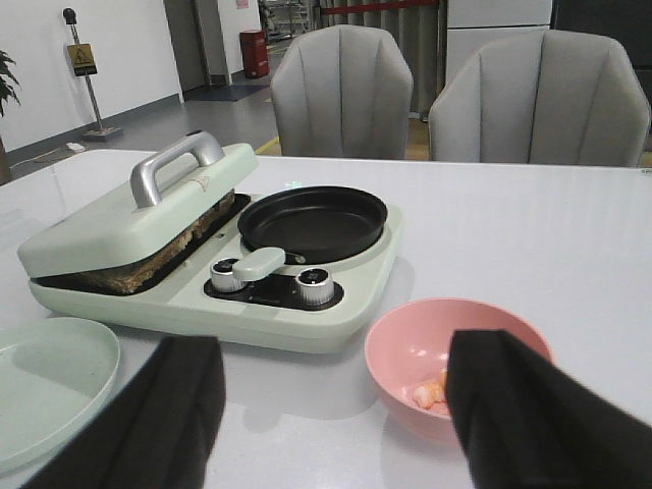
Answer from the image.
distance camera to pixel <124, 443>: 3 in
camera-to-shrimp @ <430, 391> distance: 15 in
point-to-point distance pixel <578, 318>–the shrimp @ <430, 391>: 8 in
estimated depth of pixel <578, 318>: 19 in
